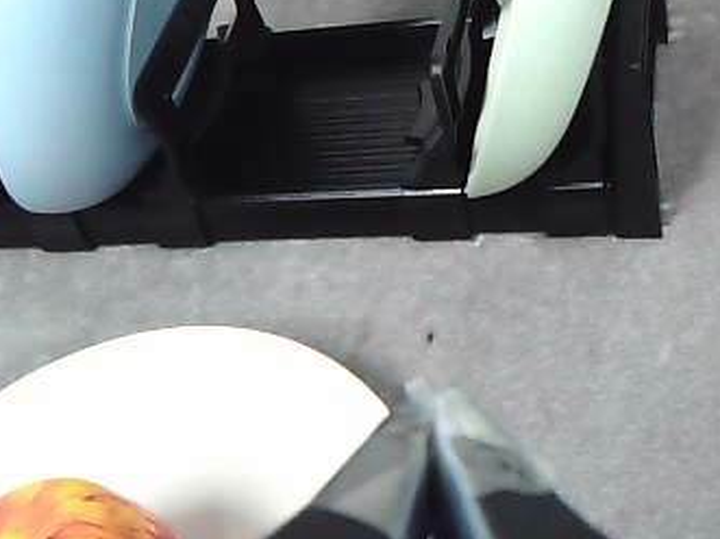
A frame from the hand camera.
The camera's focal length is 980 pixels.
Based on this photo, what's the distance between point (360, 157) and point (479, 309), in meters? 0.095
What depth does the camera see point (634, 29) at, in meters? 0.288
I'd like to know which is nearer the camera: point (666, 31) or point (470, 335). point (470, 335)
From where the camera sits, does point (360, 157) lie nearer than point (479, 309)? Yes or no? no
